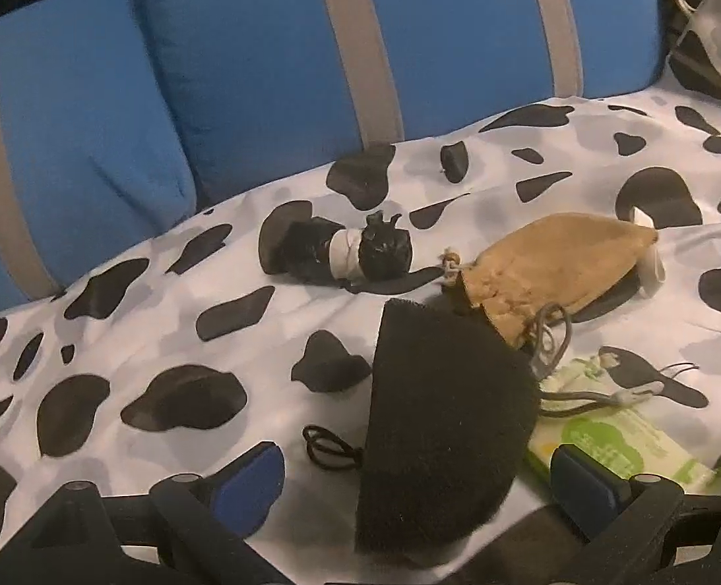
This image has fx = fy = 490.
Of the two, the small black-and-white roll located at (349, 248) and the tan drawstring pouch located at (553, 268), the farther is the small black-and-white roll.
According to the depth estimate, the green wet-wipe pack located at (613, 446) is 185 mm from the camera.
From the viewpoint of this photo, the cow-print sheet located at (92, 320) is 403 mm away.
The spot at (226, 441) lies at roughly 264 mm from the camera.
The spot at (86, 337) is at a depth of 388 mm.
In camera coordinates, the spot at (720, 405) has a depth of 195 mm.
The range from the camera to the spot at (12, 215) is 398 mm.
